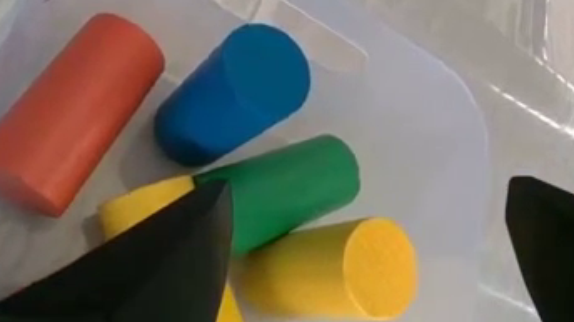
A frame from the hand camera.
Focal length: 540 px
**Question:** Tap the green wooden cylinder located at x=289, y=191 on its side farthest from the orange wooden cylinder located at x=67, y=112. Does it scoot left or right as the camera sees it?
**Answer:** Left

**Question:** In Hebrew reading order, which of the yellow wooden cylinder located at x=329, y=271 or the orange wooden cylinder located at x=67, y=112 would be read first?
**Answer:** The yellow wooden cylinder

